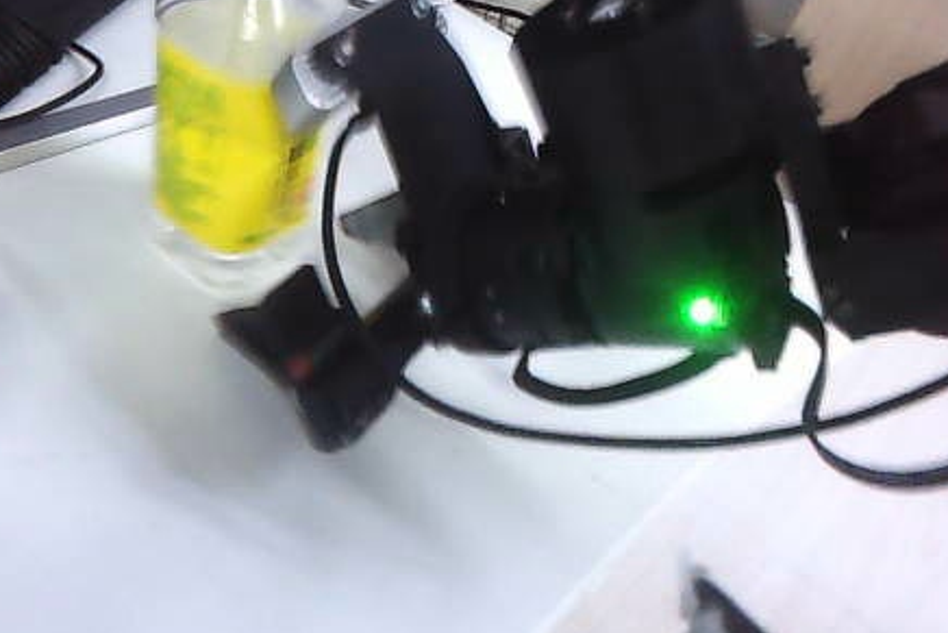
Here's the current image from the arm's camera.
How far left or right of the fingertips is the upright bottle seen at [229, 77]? 2.1 inches left
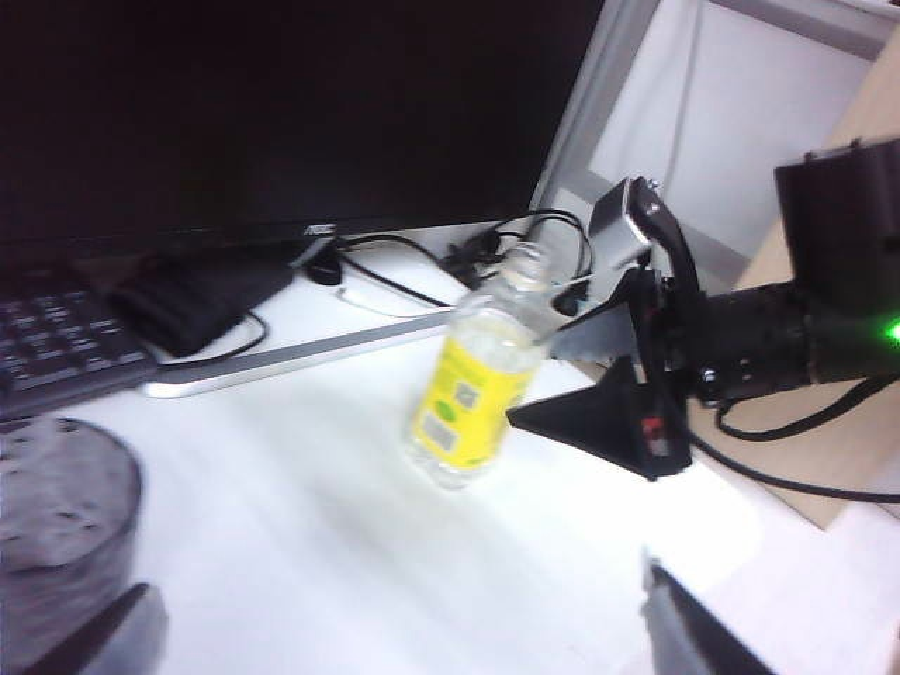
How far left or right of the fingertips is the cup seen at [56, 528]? 6.9 inches left
